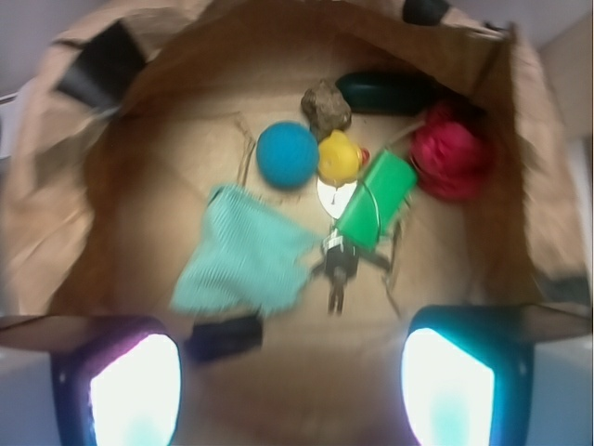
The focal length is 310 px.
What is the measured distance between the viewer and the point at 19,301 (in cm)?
10.3

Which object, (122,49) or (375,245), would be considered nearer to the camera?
(122,49)

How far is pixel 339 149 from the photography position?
19.5 centimetres

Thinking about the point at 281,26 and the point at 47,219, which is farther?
the point at 281,26

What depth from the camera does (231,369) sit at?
20.5 centimetres

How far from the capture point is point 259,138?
19.3cm

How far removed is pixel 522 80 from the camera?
11.5 cm

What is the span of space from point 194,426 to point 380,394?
0.130 meters

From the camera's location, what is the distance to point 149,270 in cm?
20.3

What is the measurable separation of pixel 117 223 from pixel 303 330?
144 millimetres

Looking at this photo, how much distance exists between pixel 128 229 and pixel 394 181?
17.9cm

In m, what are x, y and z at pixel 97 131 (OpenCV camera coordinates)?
(-0.076, -0.040, 0.123)

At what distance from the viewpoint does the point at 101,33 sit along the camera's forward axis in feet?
0.399

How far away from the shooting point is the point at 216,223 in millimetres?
182

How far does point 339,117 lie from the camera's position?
193mm

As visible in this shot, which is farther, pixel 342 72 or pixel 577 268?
pixel 342 72

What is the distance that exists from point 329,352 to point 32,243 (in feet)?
0.588

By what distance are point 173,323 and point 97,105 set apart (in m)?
0.141

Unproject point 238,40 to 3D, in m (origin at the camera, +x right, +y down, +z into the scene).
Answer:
(-0.026, -0.111, 0.178)

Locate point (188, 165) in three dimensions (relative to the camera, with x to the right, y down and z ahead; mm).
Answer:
(-64, -42, 208)

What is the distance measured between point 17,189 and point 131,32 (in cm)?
8.4
